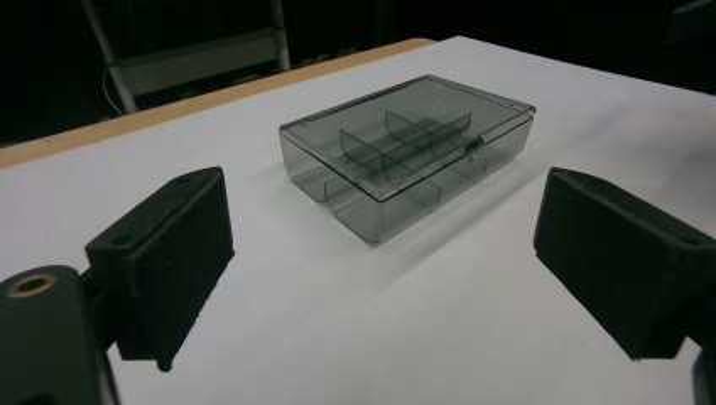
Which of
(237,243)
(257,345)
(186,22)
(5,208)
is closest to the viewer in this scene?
(257,345)

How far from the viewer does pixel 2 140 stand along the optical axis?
1.471 m

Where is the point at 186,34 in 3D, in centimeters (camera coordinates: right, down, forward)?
(-83.6, -82.1, 177.4)

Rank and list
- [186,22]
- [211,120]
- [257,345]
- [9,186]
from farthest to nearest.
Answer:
[186,22]
[211,120]
[9,186]
[257,345]

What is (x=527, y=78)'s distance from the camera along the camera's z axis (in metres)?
0.507

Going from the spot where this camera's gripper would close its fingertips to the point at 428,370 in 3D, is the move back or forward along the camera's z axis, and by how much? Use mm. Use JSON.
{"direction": "forward", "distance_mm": 77}

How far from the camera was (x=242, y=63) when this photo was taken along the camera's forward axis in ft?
5.760

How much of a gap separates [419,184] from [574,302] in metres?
0.118

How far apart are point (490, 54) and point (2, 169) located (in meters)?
0.637

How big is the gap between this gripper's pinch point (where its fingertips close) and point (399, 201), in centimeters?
12.8

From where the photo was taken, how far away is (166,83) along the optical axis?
160.7 centimetres

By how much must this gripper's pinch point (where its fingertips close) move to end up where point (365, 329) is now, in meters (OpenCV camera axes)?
(-0.006, 0.070, 0.096)

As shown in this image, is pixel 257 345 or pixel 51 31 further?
pixel 51 31

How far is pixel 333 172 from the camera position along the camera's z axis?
256 mm

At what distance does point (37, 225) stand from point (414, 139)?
0.322 m

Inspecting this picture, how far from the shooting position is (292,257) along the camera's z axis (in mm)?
253

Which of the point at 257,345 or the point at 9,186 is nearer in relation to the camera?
the point at 257,345

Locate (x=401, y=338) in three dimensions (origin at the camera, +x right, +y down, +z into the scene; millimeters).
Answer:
(24, 75, 203)

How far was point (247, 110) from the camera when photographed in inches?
17.24

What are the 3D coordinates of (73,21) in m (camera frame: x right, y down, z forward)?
(-1.089, -0.696, 1.391)

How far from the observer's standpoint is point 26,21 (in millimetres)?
1316

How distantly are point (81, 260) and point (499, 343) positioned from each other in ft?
0.907

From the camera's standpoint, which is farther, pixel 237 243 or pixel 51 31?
pixel 51 31

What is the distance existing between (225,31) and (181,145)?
69.87 inches

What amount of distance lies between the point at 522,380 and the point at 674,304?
0.140 meters

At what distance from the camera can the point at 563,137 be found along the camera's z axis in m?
0.377

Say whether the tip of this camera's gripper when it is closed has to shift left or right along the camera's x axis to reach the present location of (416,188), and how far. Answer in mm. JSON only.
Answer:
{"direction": "right", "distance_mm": 29}
